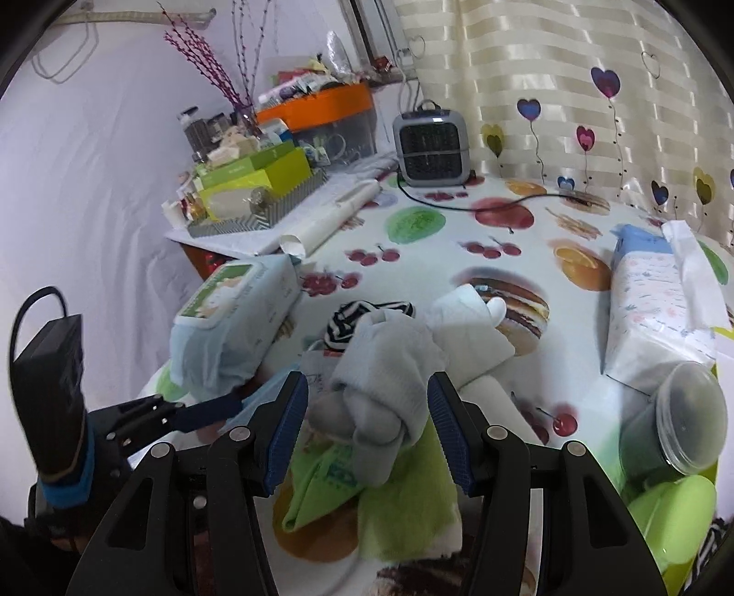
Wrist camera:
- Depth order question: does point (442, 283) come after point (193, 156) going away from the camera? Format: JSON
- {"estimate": false}
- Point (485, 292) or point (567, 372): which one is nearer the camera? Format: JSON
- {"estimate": "point (567, 372)"}
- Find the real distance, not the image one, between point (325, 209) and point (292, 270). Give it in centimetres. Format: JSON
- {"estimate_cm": 14}
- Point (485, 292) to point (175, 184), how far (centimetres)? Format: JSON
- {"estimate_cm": 107}
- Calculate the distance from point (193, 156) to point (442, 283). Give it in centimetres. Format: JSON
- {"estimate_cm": 96}
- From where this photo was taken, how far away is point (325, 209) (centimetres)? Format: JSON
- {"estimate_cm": 39}
